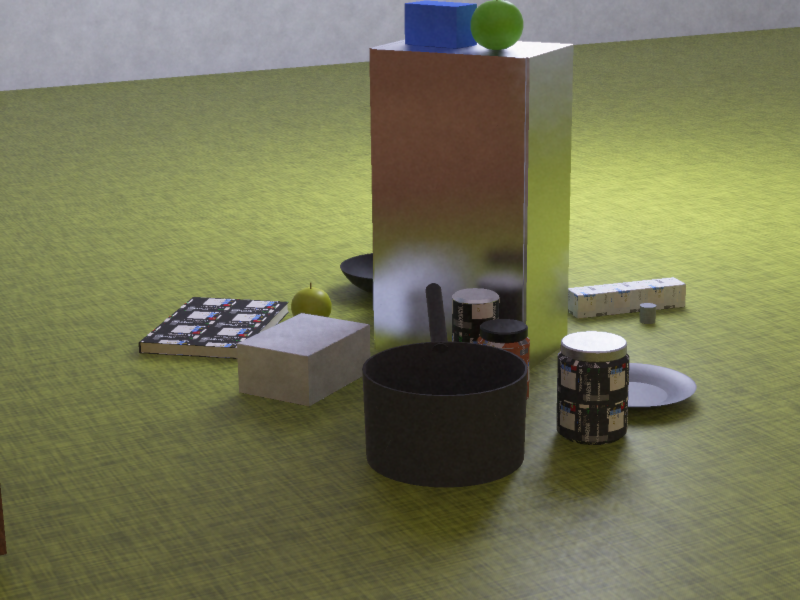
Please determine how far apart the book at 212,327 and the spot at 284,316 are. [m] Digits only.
0.15
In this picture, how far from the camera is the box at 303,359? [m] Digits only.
2.01
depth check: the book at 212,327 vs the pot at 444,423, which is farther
book
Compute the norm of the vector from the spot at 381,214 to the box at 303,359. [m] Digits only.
0.29
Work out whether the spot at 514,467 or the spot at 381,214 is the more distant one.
spot at 381,214
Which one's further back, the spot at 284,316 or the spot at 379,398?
spot at 284,316
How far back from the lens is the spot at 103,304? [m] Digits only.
2.50
